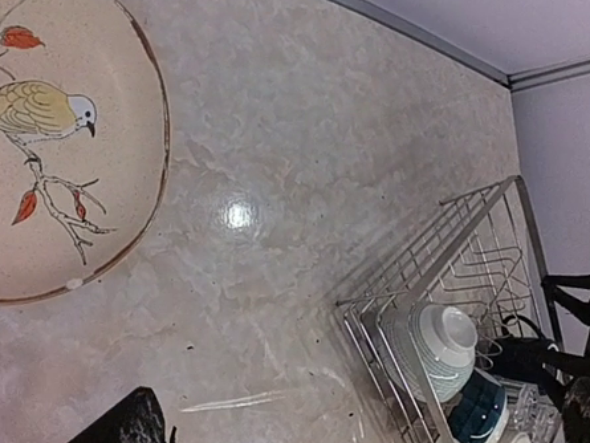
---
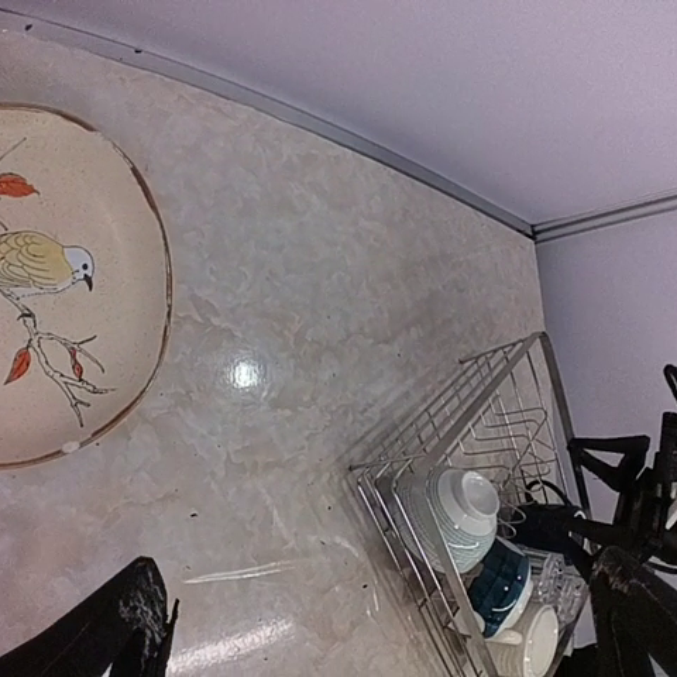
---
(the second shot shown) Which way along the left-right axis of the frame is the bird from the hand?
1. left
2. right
1
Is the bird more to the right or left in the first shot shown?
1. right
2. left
2
